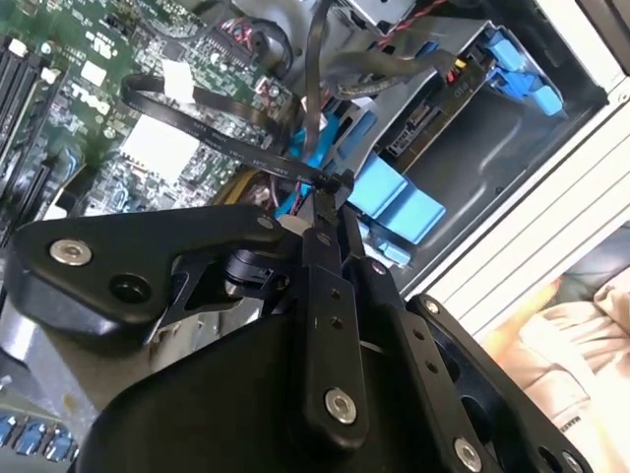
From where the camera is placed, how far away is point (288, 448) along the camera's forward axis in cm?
6.2

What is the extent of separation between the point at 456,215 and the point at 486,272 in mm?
258

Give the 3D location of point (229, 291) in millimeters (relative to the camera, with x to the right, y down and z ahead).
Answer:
(-23, 15, 106)

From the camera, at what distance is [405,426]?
0.241 ft

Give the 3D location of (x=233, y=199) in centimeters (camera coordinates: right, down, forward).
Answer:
(-5.2, -2.4, 25.2)

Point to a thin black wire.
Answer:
(216, 140)

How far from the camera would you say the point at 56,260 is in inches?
2.60

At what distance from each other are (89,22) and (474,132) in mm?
261

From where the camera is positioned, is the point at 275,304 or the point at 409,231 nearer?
the point at 275,304

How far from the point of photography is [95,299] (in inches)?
2.51

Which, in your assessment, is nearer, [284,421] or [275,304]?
[284,421]

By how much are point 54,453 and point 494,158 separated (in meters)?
0.369

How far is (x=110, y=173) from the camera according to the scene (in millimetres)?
305

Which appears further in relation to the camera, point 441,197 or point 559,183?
point 559,183

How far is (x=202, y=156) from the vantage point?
308 mm

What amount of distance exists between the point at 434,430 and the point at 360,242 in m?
0.077

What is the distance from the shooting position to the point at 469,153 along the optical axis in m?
0.240

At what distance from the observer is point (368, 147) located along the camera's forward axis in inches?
7.63
